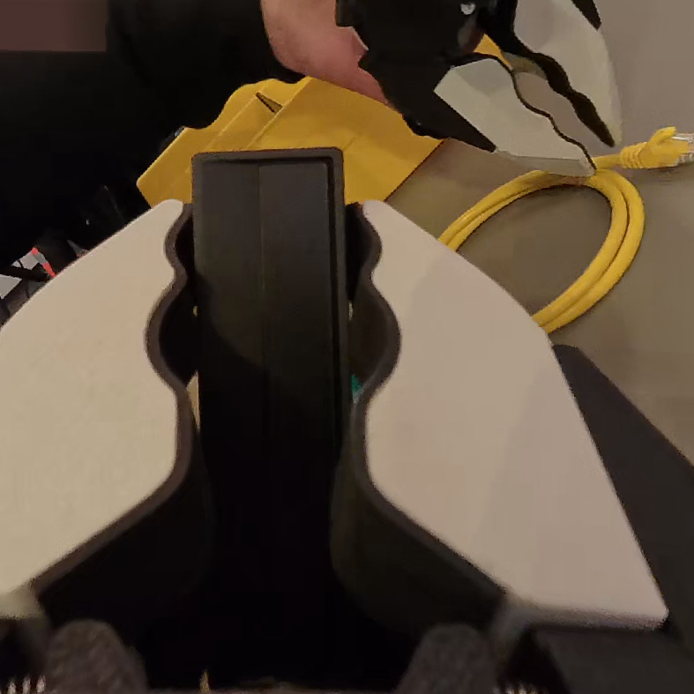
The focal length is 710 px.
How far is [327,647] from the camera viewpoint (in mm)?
115

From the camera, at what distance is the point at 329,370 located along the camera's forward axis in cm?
11.3

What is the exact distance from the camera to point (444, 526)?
0.073 metres

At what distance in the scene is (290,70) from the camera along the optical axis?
14.50 inches

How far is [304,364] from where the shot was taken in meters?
0.112

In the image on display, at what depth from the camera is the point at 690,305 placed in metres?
0.281
